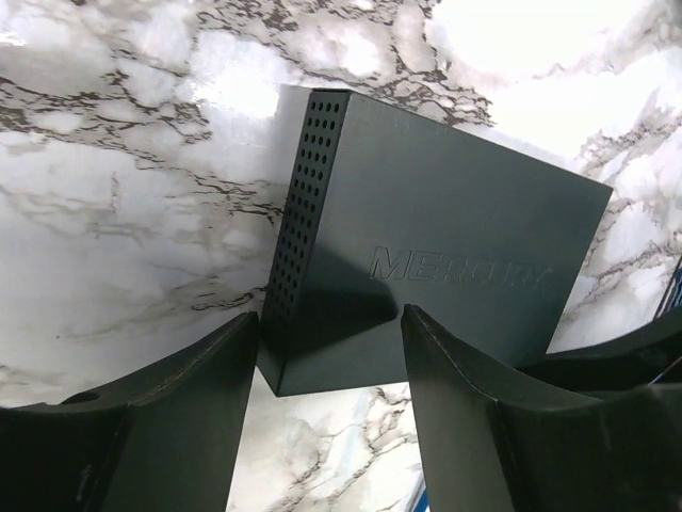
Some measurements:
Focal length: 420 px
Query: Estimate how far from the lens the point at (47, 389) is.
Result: 12.4 cm
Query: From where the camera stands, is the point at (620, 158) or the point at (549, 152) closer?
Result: The point at (549, 152)
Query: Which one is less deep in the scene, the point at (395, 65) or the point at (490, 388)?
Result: The point at (490, 388)
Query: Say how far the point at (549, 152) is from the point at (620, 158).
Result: 7.1 cm
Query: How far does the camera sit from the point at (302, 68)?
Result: 13.1 cm
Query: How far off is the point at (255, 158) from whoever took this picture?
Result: 13.3 cm
